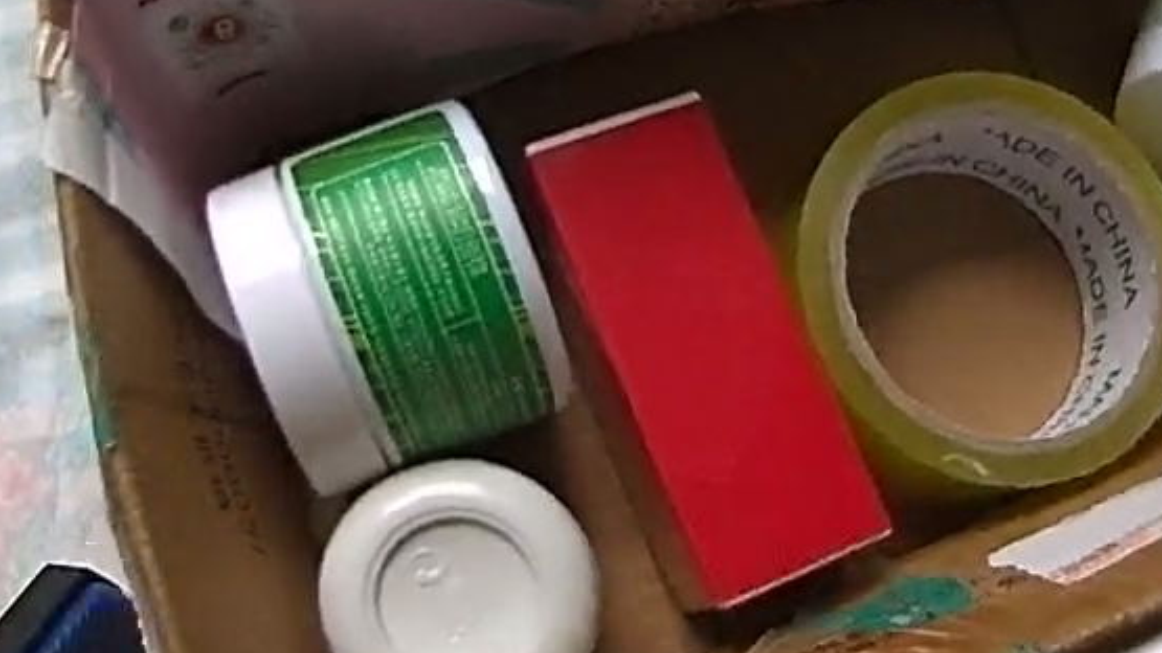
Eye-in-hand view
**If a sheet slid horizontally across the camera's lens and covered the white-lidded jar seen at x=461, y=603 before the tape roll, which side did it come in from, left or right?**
left

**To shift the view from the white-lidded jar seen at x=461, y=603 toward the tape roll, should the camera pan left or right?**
right

